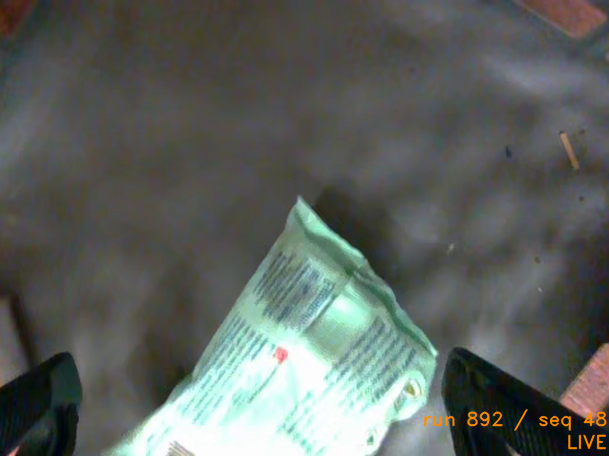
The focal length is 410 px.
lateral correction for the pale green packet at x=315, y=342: 1.7cm to the right
